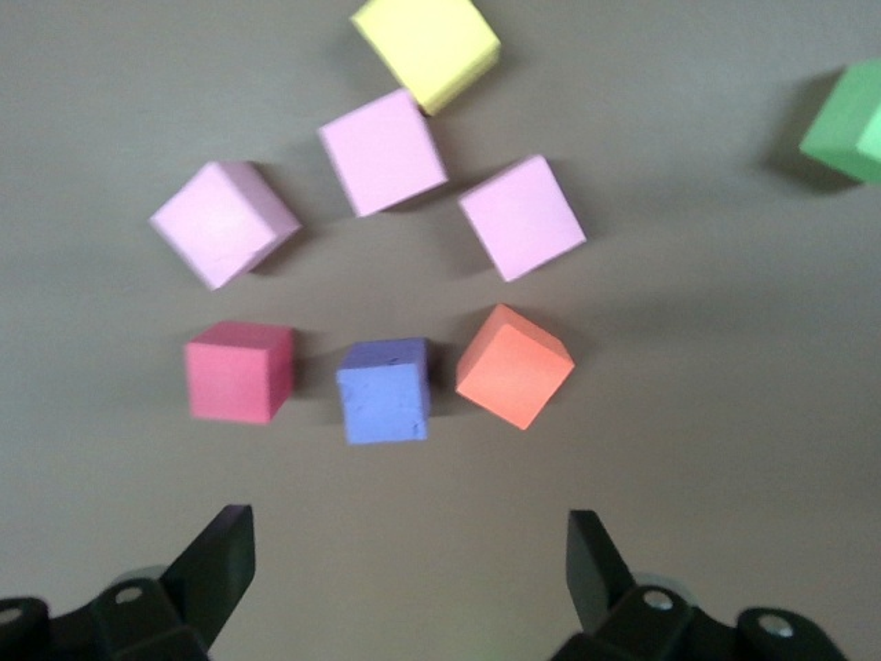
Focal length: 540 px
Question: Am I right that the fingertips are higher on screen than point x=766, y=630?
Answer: yes

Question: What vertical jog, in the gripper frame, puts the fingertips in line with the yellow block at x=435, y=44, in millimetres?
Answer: up 223

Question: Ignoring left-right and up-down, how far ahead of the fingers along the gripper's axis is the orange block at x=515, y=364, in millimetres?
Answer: 217

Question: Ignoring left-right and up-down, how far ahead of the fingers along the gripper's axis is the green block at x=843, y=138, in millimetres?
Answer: 192

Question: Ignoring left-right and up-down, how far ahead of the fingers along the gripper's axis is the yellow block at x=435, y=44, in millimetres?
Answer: 175

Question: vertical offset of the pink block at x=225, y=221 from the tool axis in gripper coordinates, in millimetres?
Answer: up 122

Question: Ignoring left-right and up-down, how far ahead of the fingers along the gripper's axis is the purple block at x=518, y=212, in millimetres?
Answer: 194

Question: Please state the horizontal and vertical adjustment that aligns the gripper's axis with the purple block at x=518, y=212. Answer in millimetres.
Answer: right 58 / up 126

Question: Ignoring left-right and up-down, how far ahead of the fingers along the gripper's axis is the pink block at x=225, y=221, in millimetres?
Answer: 202

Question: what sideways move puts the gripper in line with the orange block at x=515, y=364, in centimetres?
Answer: right 6.0

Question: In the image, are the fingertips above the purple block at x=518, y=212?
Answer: no

